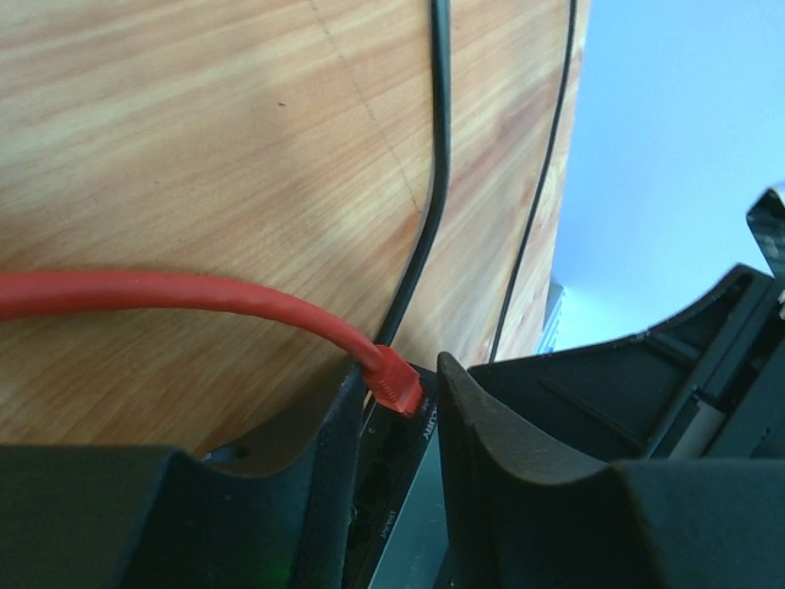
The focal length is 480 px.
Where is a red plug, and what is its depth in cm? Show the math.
Pixel: (396, 387)
Edge pixels: (382, 403), (406, 362)
Size in the image = √((406 − 382)² + (403 − 362)²) = 48 px
Real size ≈ 1.5 cm
Distance from the camera = focal length × real size ÷ size in the image = 480 × 1.5 ÷ 48 = 15.0 cm
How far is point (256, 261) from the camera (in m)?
0.101
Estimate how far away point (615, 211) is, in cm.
42.9
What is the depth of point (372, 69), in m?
0.118
